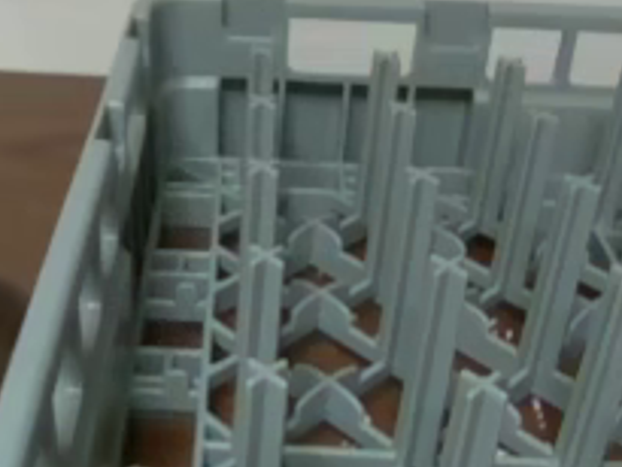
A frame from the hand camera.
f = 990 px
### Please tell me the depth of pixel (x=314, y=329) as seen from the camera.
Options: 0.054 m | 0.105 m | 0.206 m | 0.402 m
0.402 m

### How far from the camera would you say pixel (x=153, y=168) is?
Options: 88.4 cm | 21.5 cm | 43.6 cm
43.6 cm

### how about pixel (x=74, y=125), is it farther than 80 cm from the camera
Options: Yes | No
No

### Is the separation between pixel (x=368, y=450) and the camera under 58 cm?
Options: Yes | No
Yes

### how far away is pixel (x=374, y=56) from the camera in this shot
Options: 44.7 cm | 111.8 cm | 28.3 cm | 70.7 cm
44.7 cm

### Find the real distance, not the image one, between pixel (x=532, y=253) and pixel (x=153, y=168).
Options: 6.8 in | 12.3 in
6.8 in

